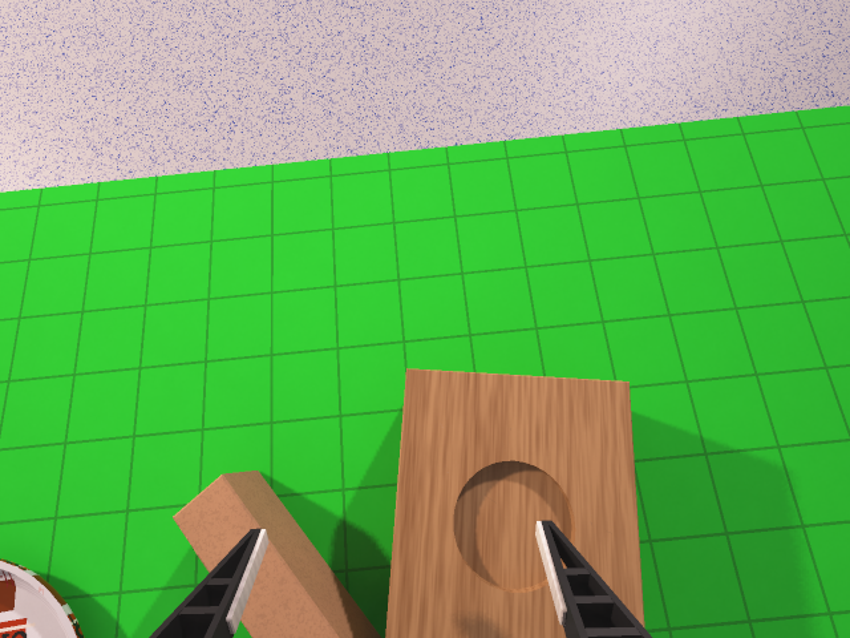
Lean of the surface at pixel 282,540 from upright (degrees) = 0
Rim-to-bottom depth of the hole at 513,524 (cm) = 0.5
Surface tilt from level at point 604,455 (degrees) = 0
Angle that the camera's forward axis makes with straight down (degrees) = 17
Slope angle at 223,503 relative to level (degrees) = 0
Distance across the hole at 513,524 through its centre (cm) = 4.3
